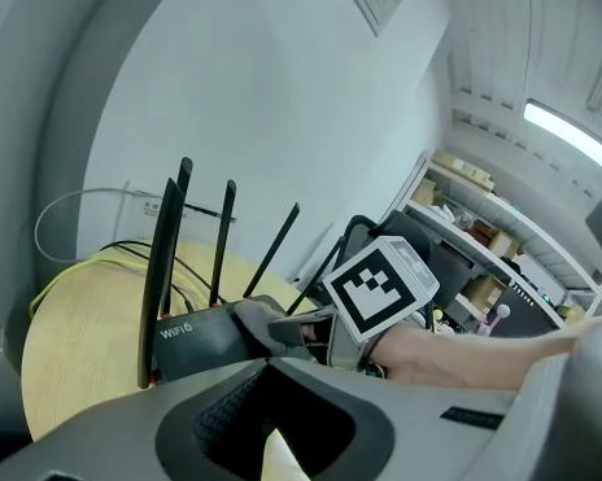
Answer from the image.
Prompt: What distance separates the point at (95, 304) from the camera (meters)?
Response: 0.168 meters

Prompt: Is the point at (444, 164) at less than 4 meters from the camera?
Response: yep

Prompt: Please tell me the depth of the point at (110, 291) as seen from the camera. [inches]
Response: 7.9 inches

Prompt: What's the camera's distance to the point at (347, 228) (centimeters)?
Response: 94.3 centimeters

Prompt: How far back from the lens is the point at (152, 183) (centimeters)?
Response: 36.6 centimeters

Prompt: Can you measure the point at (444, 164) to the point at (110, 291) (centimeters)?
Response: 240.2 centimeters

